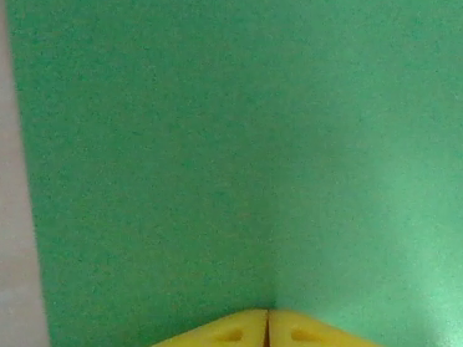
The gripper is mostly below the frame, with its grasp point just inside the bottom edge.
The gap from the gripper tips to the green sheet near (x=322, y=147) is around 3.9 centimeters.
